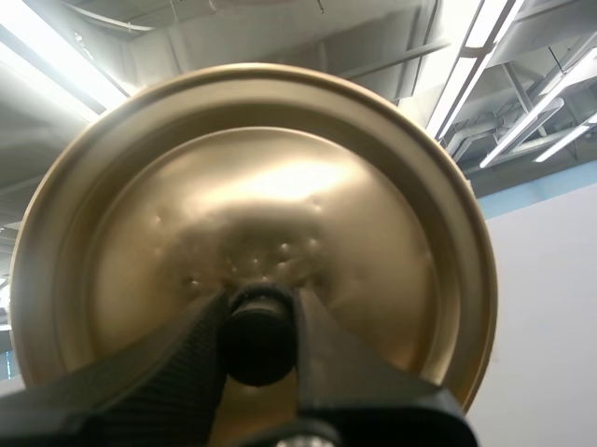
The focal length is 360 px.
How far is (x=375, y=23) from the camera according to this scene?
7.409ft

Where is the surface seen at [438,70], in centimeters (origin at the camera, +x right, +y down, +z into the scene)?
(101.4, -115.6, 273.2)

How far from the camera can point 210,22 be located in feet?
6.85

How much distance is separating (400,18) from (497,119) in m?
2.28

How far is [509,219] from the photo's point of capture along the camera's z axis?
48.8cm

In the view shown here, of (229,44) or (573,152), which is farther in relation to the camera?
(573,152)

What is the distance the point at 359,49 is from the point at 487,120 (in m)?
2.28

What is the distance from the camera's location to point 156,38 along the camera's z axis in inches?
83.77

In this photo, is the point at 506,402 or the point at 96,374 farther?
the point at 506,402

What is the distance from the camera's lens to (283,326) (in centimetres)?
11.0

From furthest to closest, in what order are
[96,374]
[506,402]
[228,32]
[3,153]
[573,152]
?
[573,152], [3,153], [228,32], [506,402], [96,374]

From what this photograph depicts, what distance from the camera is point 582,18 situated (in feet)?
7.76

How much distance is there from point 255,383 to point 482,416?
0.43 m

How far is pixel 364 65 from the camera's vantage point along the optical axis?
8.327 feet

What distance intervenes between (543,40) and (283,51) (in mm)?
1810

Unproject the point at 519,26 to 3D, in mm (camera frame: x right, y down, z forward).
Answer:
(1388, -1275, 2329)

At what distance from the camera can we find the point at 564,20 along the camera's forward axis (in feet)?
7.73
